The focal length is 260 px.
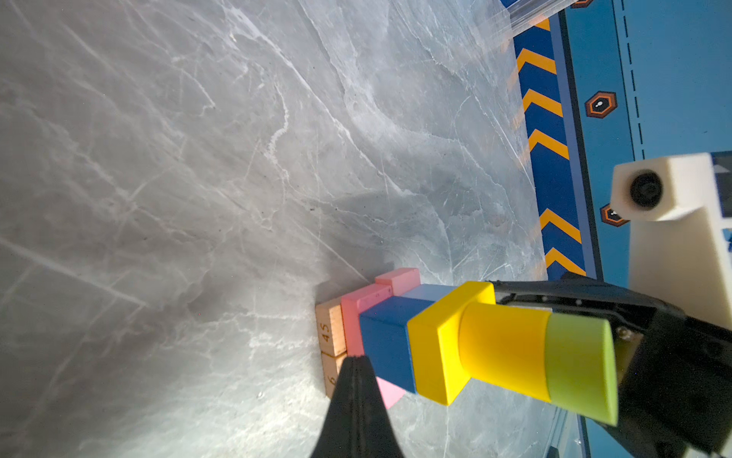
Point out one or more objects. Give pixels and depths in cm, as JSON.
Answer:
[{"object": "yellow cylinder", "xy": [503, 348], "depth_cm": 9.6}, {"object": "tan planks", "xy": [331, 337], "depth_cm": 14.0}]

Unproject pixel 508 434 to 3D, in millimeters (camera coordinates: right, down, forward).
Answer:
(190, 245, 319)

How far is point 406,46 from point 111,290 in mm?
269

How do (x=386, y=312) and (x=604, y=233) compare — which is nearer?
(x=386, y=312)

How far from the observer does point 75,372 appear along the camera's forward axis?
86mm

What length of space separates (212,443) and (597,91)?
72.2 cm

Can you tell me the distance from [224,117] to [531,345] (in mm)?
159

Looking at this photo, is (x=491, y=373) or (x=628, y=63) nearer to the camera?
(x=491, y=373)

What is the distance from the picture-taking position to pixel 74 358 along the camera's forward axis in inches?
3.40

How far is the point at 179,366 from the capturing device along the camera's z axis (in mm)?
105

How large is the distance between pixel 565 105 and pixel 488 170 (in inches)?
13.57

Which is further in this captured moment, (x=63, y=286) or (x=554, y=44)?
(x=554, y=44)

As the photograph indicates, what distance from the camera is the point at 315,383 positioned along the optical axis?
146 mm

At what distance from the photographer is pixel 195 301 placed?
0.11 m

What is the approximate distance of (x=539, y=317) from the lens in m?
0.10

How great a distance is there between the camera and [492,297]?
137 millimetres

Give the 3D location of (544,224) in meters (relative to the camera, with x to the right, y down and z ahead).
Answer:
(0.427, 0.001, 0.579)

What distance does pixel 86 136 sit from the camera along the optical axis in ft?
0.30
